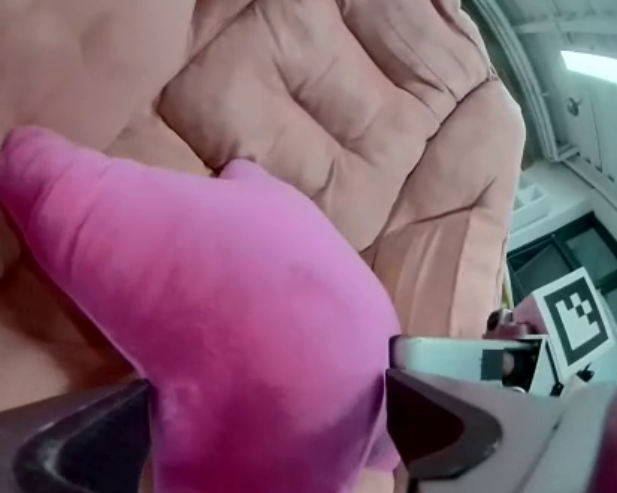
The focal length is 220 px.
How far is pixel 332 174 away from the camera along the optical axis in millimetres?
316

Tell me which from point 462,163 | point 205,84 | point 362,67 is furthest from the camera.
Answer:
point 462,163

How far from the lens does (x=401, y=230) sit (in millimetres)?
363

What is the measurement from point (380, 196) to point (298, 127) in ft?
0.530

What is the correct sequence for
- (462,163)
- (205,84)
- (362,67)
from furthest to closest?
(462,163), (362,67), (205,84)

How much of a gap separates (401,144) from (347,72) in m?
0.134

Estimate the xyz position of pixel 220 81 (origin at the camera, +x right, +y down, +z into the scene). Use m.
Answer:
(-0.082, -0.170, 0.190)

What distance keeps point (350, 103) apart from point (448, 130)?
20.1 cm

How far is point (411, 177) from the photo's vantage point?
36.9 cm

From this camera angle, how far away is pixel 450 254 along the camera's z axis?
300mm

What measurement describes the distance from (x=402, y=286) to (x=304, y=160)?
21.4 cm

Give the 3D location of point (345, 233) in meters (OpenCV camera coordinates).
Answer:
(0.055, -0.019, 0.338)

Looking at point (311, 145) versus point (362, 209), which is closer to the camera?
point (311, 145)

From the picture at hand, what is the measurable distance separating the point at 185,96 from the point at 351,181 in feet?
0.782

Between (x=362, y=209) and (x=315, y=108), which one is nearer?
(x=315, y=108)

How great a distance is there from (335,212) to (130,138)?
0.861ft

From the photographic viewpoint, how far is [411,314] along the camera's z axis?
27.8 cm

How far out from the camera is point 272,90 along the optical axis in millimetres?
241

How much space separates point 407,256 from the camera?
1.077 ft

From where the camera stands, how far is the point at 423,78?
311mm

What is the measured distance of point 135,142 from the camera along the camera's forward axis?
0.155 meters

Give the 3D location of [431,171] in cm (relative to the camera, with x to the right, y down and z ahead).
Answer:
(20.6, -12.6, 35.9)

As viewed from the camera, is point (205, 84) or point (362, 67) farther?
point (362, 67)
